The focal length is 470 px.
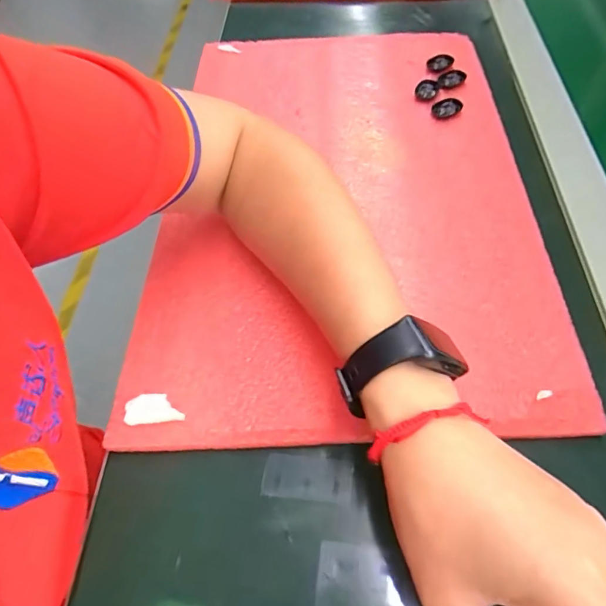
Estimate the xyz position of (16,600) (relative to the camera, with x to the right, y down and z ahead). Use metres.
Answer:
(-0.116, 0.121, 0.202)

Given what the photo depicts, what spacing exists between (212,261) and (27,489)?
0.174 m

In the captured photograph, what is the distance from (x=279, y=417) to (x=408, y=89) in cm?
31.2

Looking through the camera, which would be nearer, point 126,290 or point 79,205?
point 79,205

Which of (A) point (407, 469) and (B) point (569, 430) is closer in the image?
(A) point (407, 469)

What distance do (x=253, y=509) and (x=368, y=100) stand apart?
1.135 feet

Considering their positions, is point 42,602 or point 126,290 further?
point 126,290

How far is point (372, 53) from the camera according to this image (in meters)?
0.450

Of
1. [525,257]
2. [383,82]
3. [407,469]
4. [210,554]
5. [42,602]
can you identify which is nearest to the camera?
[407,469]

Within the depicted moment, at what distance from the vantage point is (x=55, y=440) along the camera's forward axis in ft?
0.681

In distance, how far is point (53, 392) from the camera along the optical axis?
212 mm

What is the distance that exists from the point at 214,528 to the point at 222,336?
0.352ft

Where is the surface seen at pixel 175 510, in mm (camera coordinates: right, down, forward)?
(-65, 107, 250)

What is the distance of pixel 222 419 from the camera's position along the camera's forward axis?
0.266 meters

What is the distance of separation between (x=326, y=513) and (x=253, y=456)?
50 mm

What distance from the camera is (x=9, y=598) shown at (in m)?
0.200

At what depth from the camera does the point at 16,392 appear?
7.73 inches

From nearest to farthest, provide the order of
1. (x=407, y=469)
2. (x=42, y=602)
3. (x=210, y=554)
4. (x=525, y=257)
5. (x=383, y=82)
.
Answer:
(x=407, y=469)
(x=42, y=602)
(x=210, y=554)
(x=525, y=257)
(x=383, y=82)

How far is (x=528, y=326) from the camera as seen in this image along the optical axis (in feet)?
0.919

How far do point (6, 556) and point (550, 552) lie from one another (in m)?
0.208

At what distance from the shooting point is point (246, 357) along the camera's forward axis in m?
0.287

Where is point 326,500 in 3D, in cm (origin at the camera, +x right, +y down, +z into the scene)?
(1.3, 10.3, 24.8)

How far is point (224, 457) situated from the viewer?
0.264m
